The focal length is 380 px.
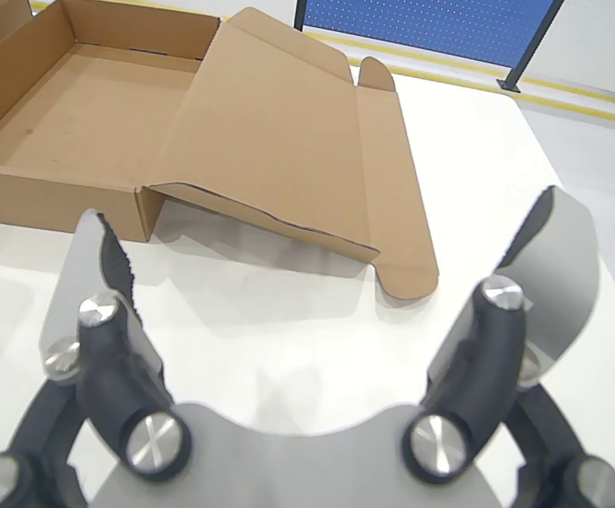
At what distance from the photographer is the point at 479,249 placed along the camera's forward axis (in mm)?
380

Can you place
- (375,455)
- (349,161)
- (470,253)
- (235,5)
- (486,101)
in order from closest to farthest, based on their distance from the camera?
(375,455), (470,253), (349,161), (486,101), (235,5)

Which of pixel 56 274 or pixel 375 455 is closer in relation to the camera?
pixel 375 455

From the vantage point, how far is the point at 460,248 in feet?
1.232

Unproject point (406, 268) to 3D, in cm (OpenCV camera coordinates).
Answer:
(9.0, 1.2, 34.6)

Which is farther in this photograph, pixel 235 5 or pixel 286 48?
pixel 235 5

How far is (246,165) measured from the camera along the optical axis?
32.5cm

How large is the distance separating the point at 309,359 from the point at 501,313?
0.225m

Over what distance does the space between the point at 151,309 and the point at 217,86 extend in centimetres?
22.9

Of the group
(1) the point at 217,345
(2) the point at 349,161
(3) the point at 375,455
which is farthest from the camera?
(2) the point at 349,161

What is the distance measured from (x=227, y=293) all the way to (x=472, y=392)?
25.6 cm

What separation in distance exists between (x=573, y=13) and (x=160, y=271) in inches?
105.83

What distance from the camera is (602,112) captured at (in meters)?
2.195

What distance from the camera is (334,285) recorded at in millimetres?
330

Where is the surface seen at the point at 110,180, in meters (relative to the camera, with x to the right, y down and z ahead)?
(-0.190, -0.070, 0.350)

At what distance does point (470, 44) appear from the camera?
214.3 cm

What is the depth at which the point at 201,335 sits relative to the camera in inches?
11.34

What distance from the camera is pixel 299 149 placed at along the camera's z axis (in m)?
0.371

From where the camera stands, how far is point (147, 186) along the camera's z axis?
27.2 centimetres

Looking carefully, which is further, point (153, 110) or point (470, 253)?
point (153, 110)

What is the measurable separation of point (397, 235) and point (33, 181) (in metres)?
0.312

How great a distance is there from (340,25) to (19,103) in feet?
7.269

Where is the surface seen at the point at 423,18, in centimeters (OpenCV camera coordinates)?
(71.0, -140.9, 205.0)
